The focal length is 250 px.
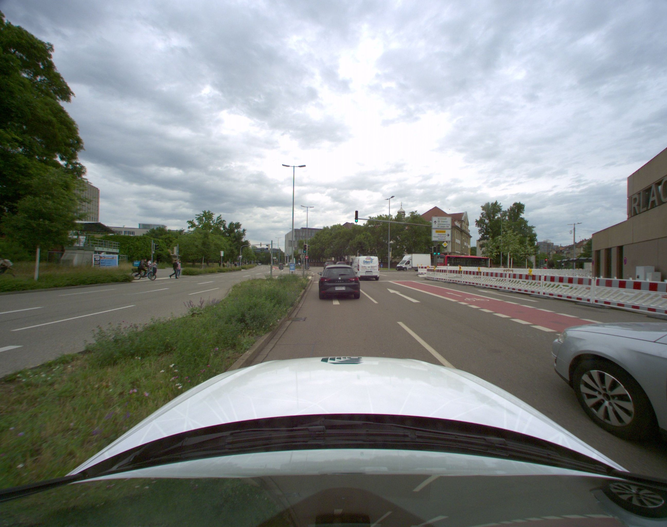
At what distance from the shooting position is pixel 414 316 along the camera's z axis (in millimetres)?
7087

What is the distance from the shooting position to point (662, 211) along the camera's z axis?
13.4m

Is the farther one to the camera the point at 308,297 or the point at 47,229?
the point at 47,229

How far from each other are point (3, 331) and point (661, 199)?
2668 cm

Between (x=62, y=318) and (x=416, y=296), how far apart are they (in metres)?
11.9

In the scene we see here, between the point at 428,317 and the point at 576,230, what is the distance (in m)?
76.9

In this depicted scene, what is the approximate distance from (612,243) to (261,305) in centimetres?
2825

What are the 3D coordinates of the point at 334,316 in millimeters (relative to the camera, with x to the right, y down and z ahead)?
(-95, 1561, 7314)

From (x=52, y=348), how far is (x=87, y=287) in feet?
52.2

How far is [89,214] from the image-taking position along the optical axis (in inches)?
597

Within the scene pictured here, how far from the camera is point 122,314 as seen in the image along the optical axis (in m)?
7.16

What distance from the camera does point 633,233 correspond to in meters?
16.6

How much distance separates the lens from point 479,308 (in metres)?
8.16

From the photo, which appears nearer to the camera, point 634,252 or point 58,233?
point 58,233

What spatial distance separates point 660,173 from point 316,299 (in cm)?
1984

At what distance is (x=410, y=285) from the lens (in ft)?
54.2

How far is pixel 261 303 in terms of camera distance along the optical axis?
18.5 ft

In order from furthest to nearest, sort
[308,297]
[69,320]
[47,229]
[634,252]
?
[634,252], [47,229], [308,297], [69,320]

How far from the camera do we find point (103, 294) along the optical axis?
1228cm

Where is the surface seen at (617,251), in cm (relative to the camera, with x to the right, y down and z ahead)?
(2146, -83, 1920)

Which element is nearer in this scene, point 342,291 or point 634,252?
point 342,291

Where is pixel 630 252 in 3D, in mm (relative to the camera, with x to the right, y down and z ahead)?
(20072, -620, 17143)

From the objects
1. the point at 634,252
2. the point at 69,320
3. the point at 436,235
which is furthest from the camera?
the point at 436,235
